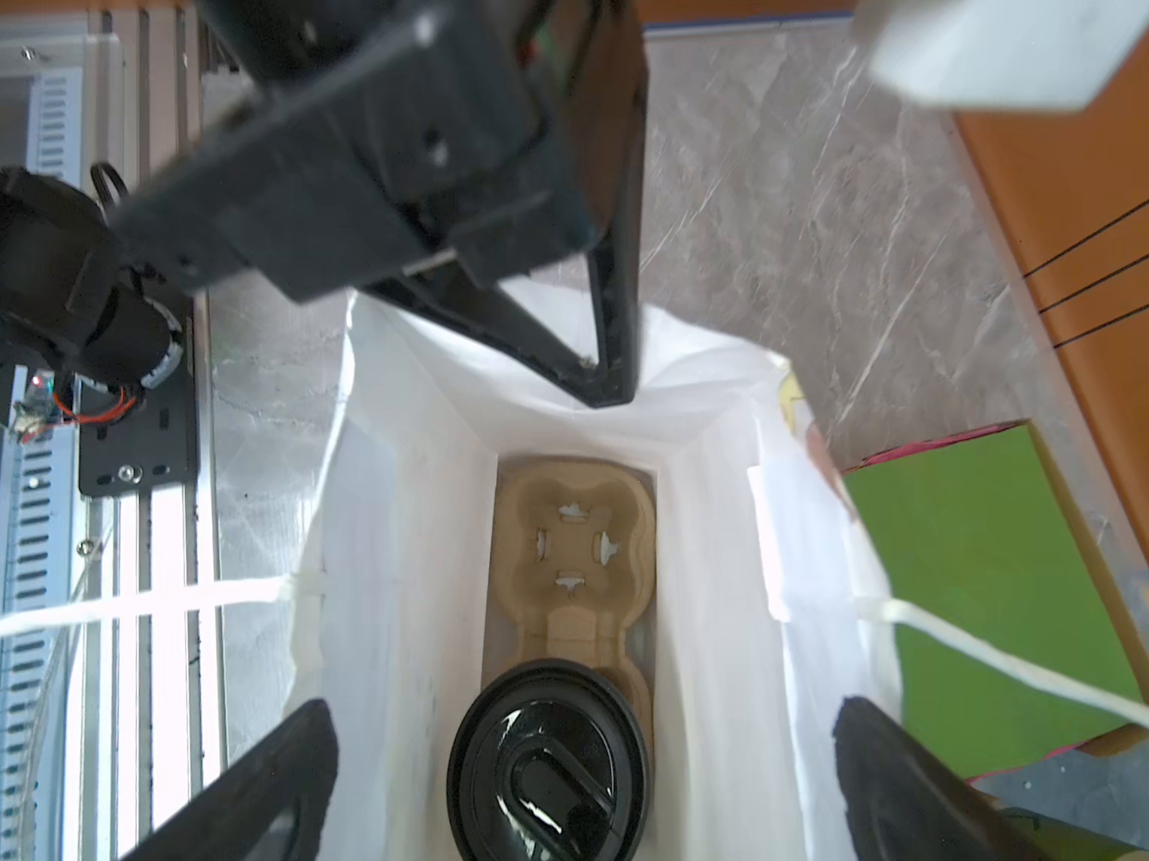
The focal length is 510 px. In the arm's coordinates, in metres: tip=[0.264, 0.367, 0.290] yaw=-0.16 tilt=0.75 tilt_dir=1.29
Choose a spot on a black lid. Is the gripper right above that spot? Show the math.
Black lid: pixel (549, 792)
Where the gripper would land: (544, 633)
Gap right in the image ≈ 0.002 m
Gap up in the image ≈ -0.054 m
Image right, in the arm's axes = (cos(yaw), sin(yaw)) = (cos(-0.16), sin(-0.16)) = (0.987, -0.159)
Image up, in the arm's axes = (-sin(yaw), cos(yaw)) = (0.159, 0.987)
Move = gap right × image right + gap up × image up = 0.002 × (0.987, -0.159) + (-0.054) × (0.159, 0.987) = (-0.007, -0.054) m
Target = tip + move = (0.264, 0.367) + (-0.007, -0.054) = (0.257, 0.313) m
Distance to move = √((-0.007)² + (-0.054)²) = 0.054 m
Lined up (within 0.02 m)? 0.054 ≥ 0.02, so no
